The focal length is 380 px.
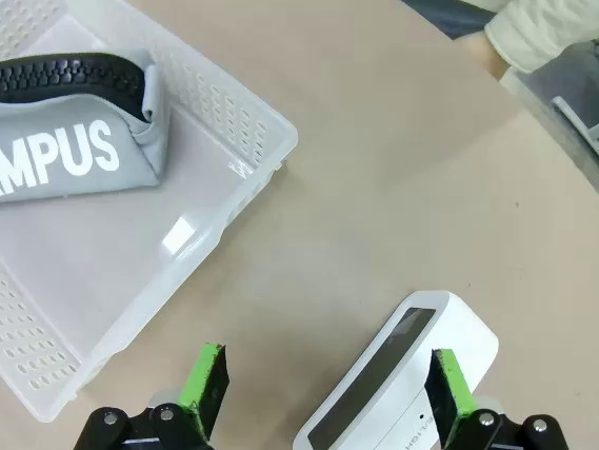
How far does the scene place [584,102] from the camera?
134.1 centimetres

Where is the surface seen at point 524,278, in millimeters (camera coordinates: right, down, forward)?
(190, 44, 280)

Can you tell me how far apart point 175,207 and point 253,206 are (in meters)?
0.056

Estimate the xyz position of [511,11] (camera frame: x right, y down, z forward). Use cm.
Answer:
(21.4, -22.0, 30.3)

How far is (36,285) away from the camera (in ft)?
0.770

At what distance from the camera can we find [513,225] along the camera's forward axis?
0.289m

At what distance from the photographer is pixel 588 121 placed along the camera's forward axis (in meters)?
1.324

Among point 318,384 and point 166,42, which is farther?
point 318,384

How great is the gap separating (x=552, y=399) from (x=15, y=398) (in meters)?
0.452

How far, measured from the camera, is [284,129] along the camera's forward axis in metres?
0.199

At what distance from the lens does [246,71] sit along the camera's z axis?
289mm

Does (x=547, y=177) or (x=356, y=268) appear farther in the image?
(x=547, y=177)

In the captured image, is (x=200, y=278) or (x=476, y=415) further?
(x=200, y=278)

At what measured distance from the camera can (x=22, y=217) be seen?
24.3cm

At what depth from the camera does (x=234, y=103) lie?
0.211 m

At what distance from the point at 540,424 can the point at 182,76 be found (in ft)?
0.831

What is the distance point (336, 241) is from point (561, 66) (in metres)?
1.766
